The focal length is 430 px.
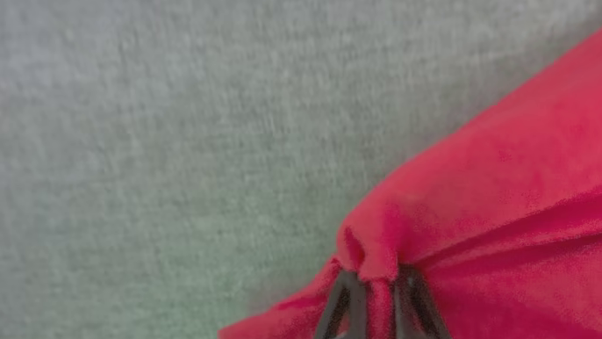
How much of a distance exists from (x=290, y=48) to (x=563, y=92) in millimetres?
58

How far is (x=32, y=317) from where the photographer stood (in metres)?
0.12

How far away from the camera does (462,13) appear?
0.09 meters

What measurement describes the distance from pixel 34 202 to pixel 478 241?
0.11 metres

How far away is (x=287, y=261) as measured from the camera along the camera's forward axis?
0.10 metres

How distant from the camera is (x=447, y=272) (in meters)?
0.09

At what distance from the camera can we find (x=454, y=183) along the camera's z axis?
86 millimetres

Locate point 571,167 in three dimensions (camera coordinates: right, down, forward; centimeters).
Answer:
(5.5, -0.1, 8.1)

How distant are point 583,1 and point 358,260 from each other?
0.07 metres

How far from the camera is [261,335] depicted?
0.318 ft

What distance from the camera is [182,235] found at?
0.11 m

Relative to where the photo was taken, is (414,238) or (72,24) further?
(72,24)

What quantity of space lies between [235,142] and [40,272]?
0.200 feet

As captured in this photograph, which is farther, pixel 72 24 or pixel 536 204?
pixel 72 24

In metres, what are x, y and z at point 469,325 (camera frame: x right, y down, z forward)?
(0.038, 0.035, 0.090)

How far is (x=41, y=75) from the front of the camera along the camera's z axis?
11.6 centimetres

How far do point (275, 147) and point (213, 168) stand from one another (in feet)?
0.05

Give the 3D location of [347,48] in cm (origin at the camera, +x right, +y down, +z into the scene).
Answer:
(1.1, -2.6, 9.9)

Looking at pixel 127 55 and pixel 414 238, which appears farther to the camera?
pixel 127 55

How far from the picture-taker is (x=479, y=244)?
8.9 cm

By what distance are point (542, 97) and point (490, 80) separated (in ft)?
0.04
